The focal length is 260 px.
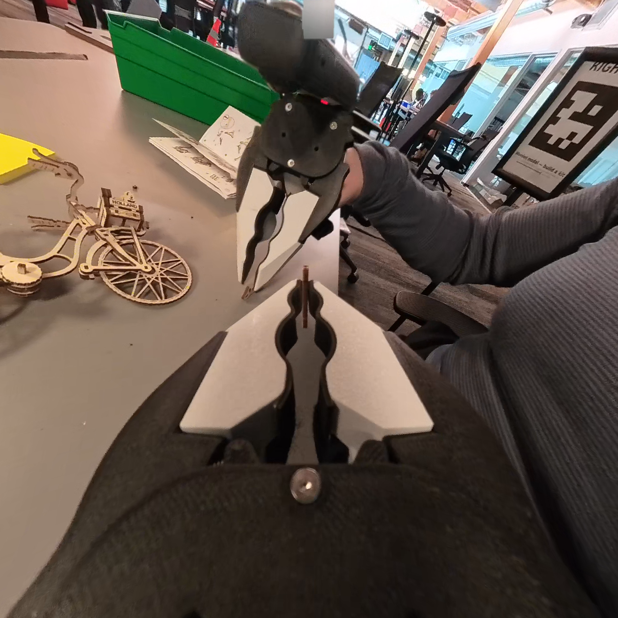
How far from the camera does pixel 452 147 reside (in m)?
4.430

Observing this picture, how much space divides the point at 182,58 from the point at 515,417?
69.9 centimetres

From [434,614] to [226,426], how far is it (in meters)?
0.049

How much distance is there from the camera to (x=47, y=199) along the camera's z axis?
0.244 metres

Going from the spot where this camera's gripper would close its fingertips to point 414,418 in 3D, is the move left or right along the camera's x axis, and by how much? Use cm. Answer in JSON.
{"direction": "right", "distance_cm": 2.7}

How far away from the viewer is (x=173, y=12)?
3.285 metres

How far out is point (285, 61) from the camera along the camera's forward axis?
13.1cm

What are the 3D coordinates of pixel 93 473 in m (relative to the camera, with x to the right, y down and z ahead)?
(-0.109, 0.083, 0.131)

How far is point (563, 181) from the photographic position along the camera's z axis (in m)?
0.676

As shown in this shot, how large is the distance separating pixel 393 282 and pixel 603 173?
4.171 meters

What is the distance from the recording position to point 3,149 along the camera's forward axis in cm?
25.7

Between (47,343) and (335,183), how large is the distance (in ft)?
0.752

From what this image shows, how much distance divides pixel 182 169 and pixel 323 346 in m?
0.392

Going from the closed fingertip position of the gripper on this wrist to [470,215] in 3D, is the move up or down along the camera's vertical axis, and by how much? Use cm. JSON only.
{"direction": "up", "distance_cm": 10.6}

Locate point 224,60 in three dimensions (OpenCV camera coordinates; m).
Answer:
(-0.196, -0.578, 0.603)

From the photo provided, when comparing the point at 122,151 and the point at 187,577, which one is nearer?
the point at 187,577

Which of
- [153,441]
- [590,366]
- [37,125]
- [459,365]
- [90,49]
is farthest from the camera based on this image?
[90,49]

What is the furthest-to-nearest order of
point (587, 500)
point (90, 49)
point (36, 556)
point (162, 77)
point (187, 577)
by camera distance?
point (90, 49) > point (162, 77) > point (587, 500) > point (36, 556) > point (187, 577)

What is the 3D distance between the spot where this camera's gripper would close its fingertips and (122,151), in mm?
373

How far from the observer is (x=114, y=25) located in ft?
1.411

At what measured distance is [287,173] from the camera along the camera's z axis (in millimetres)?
231

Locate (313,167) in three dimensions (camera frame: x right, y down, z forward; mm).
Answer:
(4, -115, 210)

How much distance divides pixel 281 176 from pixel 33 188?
0.780 ft

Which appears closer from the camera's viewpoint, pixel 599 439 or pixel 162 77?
pixel 599 439

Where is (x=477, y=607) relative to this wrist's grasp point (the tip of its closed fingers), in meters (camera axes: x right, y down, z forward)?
(0.024, 0.058, -0.115)

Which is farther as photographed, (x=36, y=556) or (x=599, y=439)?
(x=599, y=439)

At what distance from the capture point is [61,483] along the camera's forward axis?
0.125 metres
